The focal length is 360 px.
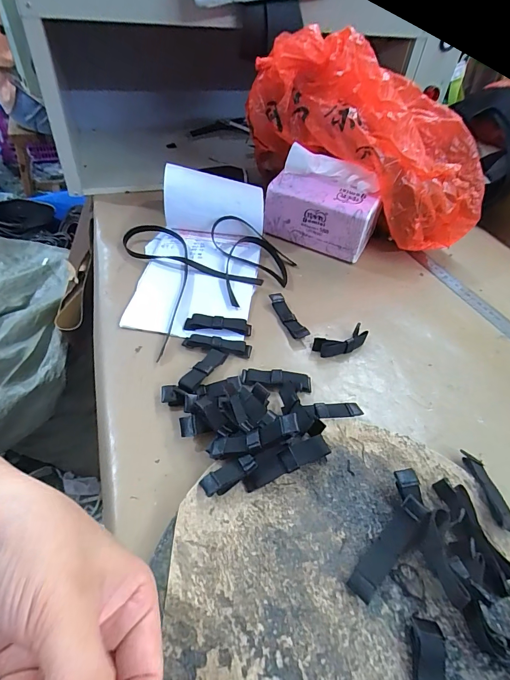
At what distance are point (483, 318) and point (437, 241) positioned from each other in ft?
0.40

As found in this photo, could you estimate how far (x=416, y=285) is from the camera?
1.538ft

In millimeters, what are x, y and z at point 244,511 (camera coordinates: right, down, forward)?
(-7, 117, 246)

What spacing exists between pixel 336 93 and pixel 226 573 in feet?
1.55

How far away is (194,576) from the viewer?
218 mm

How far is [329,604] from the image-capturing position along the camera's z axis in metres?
0.21

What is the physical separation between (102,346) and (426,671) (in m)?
0.34

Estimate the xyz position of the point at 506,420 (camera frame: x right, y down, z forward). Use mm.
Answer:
(231, 74, 331)

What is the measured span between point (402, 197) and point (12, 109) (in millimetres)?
1367

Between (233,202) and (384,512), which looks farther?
(233,202)

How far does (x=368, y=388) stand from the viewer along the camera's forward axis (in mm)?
349

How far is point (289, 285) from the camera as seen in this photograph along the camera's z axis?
450mm

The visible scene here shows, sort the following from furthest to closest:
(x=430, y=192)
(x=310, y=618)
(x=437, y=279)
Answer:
1. (x=437, y=279)
2. (x=430, y=192)
3. (x=310, y=618)

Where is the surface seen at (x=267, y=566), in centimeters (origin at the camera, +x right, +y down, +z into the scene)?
(0.8, 14.1, 22.5)

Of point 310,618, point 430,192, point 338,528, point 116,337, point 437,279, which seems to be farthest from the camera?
point 437,279

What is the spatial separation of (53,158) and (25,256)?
50.47 inches

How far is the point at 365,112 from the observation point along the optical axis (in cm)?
40.6

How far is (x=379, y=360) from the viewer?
373mm

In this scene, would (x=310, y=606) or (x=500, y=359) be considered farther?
(x=500, y=359)

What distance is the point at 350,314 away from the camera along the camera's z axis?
42.0cm

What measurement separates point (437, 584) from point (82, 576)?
0.21m

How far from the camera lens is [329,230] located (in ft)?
1.53

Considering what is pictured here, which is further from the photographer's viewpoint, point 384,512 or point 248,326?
point 248,326
